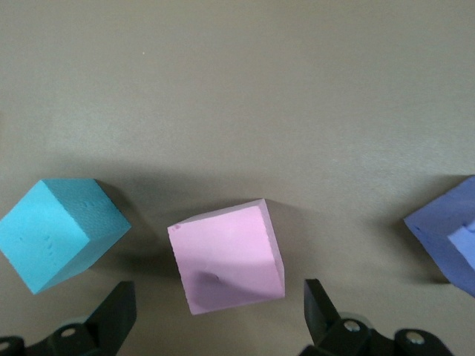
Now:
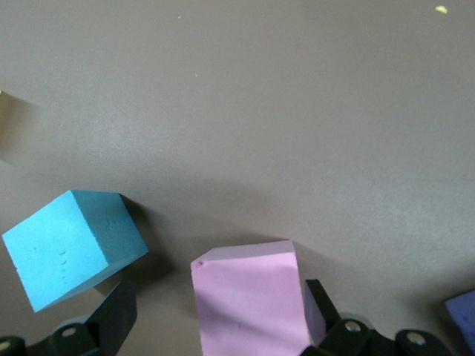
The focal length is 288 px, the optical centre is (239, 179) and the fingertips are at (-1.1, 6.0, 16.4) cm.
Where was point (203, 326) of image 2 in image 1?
[186, 282]
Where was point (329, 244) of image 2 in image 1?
[294, 189]
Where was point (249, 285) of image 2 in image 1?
[221, 239]
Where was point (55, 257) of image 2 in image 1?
[41, 243]
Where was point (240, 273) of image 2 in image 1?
[213, 230]
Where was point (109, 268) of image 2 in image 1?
[92, 243]
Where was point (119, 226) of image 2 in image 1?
[97, 207]
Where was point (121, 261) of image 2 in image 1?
[102, 236]
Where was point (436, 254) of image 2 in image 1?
[391, 178]
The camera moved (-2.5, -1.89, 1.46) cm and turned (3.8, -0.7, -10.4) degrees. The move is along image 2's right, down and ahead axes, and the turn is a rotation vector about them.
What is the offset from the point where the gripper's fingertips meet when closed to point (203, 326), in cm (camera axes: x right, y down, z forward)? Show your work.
In image 1: (186, 282)
Lens distortion: small
With the camera's turn undone = (186, 282) rotated by (-3.8, 0.7, 10.4) degrees = (168, 292)
Disparity in x = 168 − 203 = -35 px
Pixels from centre = 168 − 239 = -71 px
Depth = (focal length × move right − pixels from centre × move ahead) / disparity = (288 × (-2.5) − (-71) × 1.46) / (-35) = (-720 − (-103.66)) / (-35) = -616.34 / (-35) = 17.6 cm
Right of the camera = (x − centre x) × depth / focal length = (203 − 239) × 17.6 / 288 = -2.2 cm
Down from the camera = (y − centre y) × depth / focal length = (326 − 179) × 17.6 / 288 = 9.0 cm
Offset = (right, down, depth) − fingertips = (-2.2, 9.0, 17.6) − (-1.1, 6.0, 16.4) = (-1.1, 3.0, 1.2) cm
Would closing now pinch that exact spot? no
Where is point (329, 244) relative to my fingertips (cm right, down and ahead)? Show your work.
In image 1: (294, 189)
Lens distortion: small
With the camera's turn undone = (294, 189) rotated by (-3.8, 0.7, 10.4) degrees = (293, 218)
Disparity in x = 293 − 329 = -36 px
Pixels from centre = 293 − 239 = 54 px
Depth = (focal length × move right − pixels from centre × move ahead) / disparity = (288 × (-2.5) − 54 × 1.46) / (-36) = (-720 − 78.84) / (-36) = -798.84 / (-36) = 22.2 cm
Right of the camera = (x − centre x) × depth / focal length = (329 − 239) × 22.2 / 288 = 6.9 cm
Down from the camera = (y − centre y) × depth / focal length = (244 − 179) × 22.2 / 288 = 5.0 cm
Offset = (right, down, depth) − fingertips = (6.9, 5.0, 22.2) − (-1.1, 6.0, 16.4) = (8.0, -1.0, 5.8) cm
Would closing now pinch that exact spot? no
